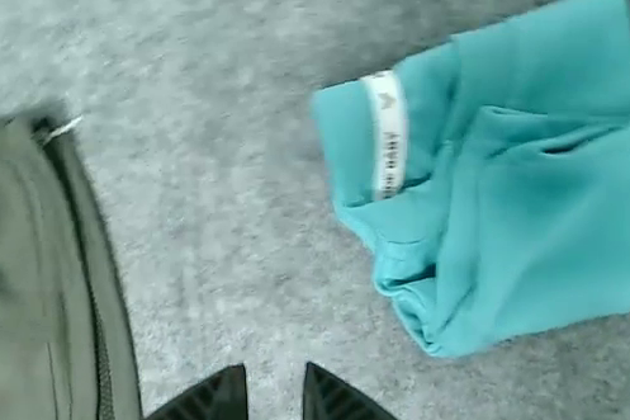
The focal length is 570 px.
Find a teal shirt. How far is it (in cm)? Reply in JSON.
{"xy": [535, 217], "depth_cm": 20.6}
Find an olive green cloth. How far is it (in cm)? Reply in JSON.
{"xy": [9, 377], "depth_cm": 24.4}
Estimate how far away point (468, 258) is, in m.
0.212
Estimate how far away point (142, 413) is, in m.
0.251
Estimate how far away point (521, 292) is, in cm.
21.1
